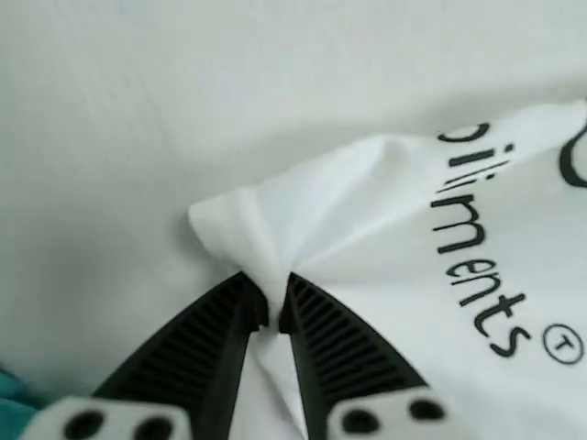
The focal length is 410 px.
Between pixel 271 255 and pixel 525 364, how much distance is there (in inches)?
3.94

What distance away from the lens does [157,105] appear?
0.120 meters

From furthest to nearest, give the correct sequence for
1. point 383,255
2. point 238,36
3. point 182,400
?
point 383,255 > point 238,36 > point 182,400

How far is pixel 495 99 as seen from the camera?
4.67 inches

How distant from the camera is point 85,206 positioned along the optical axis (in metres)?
0.132

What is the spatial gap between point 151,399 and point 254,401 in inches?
3.54

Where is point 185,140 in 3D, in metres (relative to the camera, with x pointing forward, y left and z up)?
(0.124, 0.033, 0.024)

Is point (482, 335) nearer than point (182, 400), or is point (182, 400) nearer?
point (182, 400)

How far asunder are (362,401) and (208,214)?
75mm

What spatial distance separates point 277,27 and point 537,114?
0.254ft

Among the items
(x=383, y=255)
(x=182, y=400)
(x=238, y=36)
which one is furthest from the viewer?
(x=383, y=255)

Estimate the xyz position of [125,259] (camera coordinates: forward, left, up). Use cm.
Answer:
(13.8, 5.6, -1.3)

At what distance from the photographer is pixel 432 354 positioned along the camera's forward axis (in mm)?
146

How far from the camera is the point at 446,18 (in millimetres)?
111

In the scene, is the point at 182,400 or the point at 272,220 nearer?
the point at 182,400

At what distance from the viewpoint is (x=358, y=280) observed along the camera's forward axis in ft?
0.451

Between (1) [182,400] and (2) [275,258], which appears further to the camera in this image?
(2) [275,258]

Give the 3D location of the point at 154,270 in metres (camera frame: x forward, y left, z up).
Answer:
(0.140, 0.047, -0.017)

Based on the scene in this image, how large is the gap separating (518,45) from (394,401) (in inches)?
3.89

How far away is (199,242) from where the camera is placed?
13.6 centimetres

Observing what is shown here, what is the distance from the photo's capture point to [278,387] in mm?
155

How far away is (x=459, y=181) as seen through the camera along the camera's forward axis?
0.129 meters
